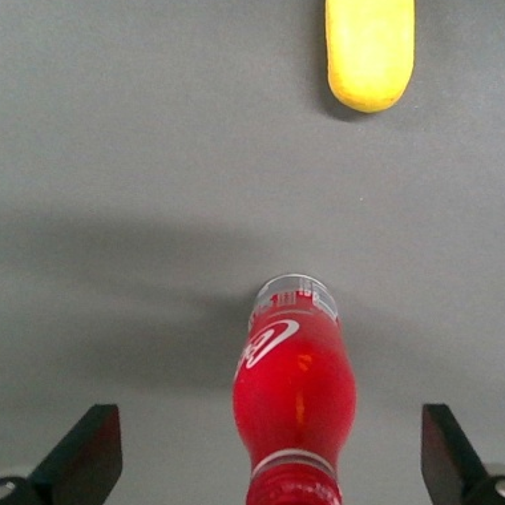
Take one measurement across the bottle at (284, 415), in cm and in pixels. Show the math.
True size ~ 4.6 cm
Edge pixels: (234, 415), (354, 415)
Size in pixels = 354 - 234 = 120 px
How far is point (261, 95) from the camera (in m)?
0.295
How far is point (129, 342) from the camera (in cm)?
32.0
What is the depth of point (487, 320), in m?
0.325
